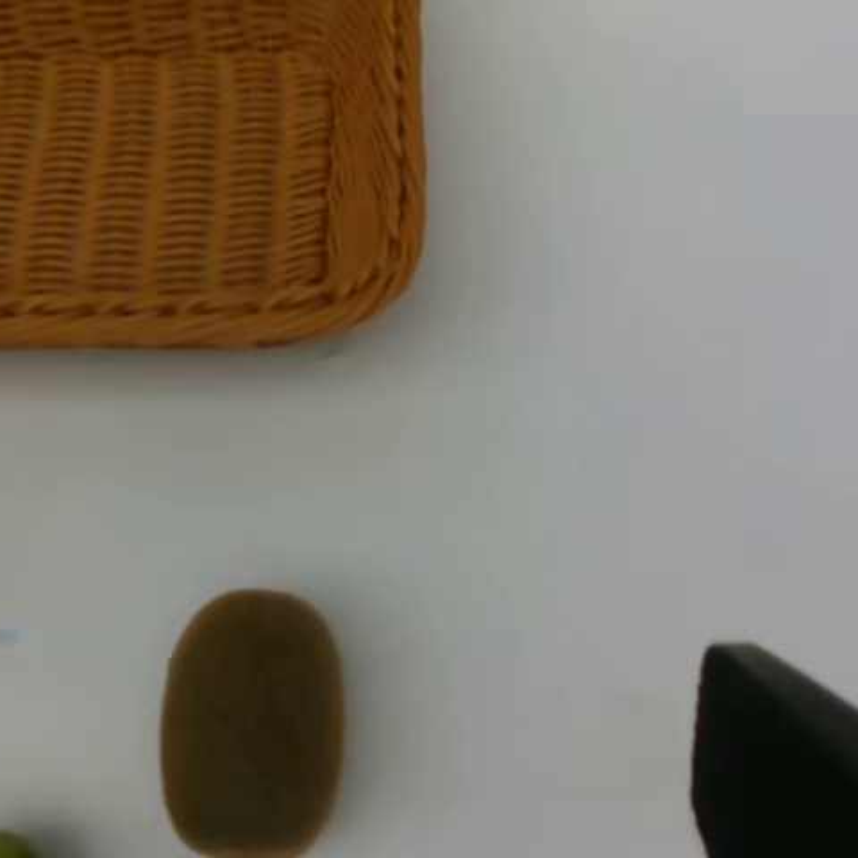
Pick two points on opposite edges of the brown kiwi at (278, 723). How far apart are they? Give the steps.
Real size ≈ 5.2 cm
Endpoints: (163, 723), (342, 723)
Size in the image = 342 - 163 = 179 px
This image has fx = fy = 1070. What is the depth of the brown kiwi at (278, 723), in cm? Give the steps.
Distance from the camera = focal length × real size / size in the image = 1070 × 5.2 / 179 = 31.1 cm
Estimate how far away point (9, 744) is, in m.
0.353
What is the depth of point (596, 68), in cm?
44.9
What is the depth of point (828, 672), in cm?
33.8
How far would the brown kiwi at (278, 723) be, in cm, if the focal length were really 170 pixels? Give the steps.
Distance from the camera = focal length × real size / size in the image = 170 × 5.2 / 179 = 4.9 cm
